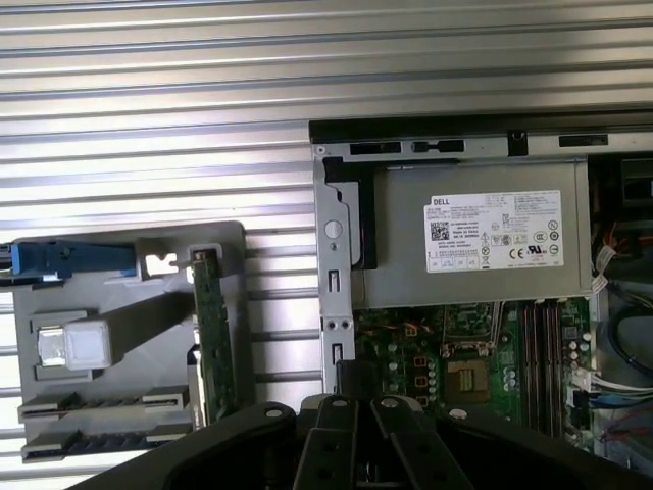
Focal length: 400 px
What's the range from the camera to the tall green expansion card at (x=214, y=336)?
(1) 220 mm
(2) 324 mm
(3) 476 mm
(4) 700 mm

2

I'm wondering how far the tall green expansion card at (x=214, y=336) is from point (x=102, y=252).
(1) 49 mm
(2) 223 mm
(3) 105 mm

3

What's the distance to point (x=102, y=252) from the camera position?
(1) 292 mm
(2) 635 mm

1

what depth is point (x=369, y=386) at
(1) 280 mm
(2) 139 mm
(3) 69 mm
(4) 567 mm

2

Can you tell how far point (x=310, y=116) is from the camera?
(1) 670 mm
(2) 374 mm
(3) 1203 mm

2

